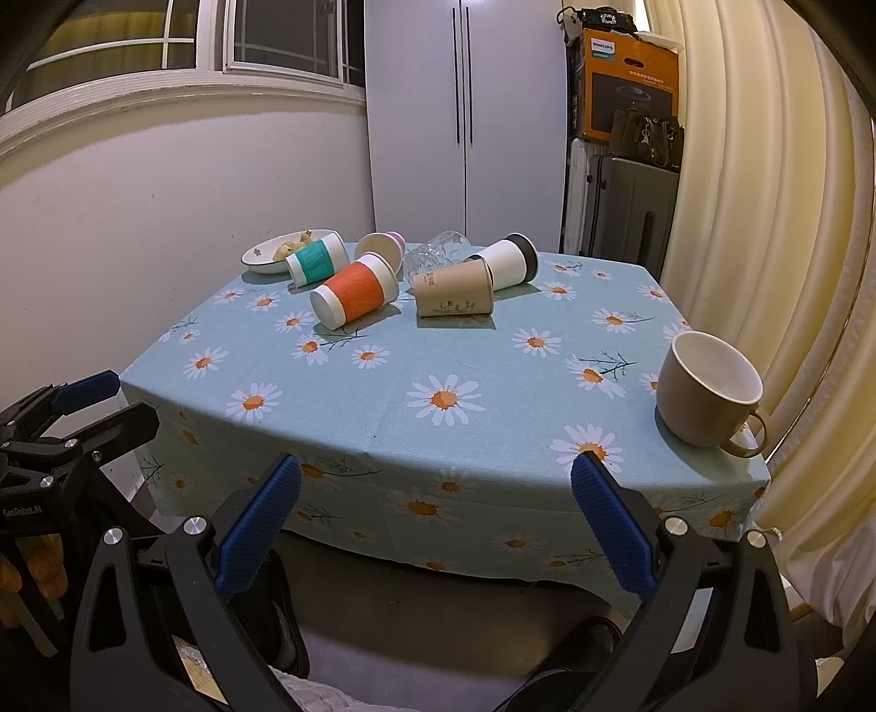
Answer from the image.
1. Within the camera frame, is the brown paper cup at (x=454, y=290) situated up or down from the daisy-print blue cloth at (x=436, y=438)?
Up
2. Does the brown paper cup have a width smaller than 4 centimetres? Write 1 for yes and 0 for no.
0
